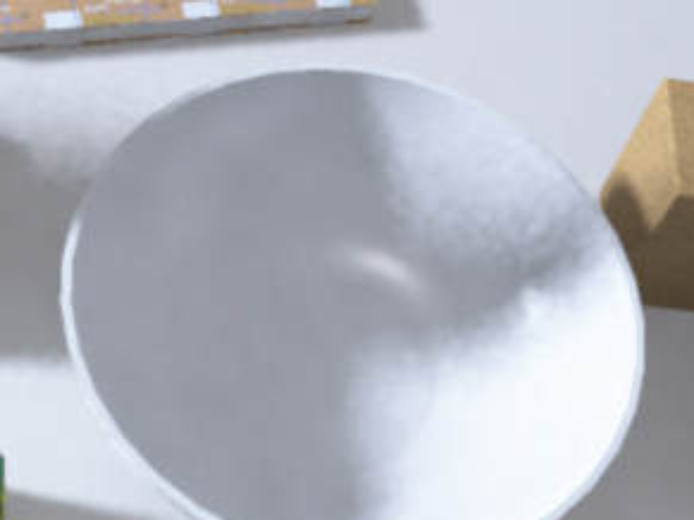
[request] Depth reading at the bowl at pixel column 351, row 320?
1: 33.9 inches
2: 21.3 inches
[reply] 2
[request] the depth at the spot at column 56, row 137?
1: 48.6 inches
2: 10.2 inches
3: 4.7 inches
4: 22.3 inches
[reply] 4
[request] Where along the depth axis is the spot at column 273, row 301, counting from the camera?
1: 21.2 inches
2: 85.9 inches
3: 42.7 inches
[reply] 1
